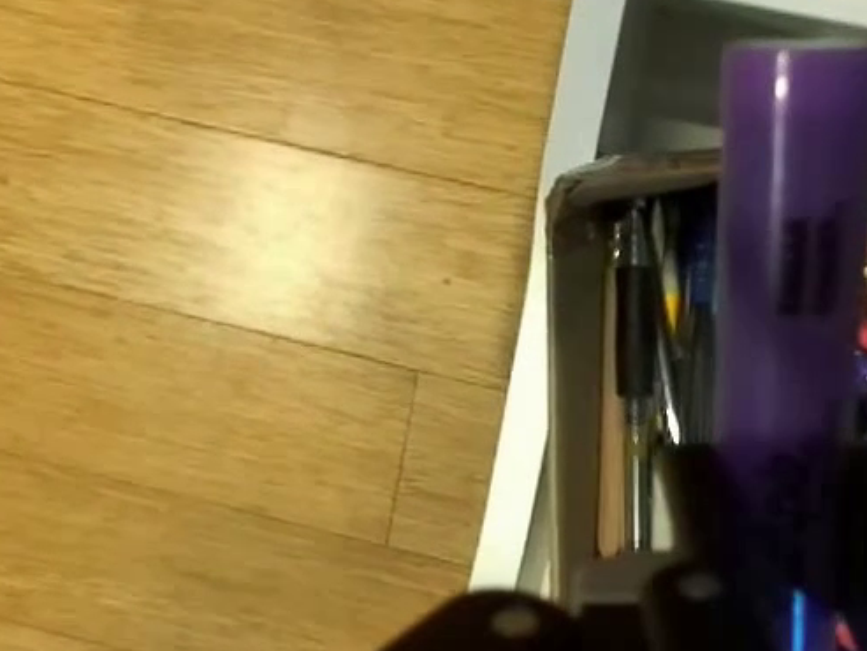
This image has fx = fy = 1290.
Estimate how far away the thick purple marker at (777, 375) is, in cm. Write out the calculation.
True size ≈ 1.7 cm
Edges: (718, 373), (857, 378)
Size in the image = sqrt((857 - 718)^2 + (378 - 373)^2) = 139 px
Distance from the camera = focal length * true size / size in the image = 1290 * 1.7 / 139 = 15.8 cm
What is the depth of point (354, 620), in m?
1.014
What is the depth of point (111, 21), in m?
0.938
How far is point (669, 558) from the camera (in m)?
0.138
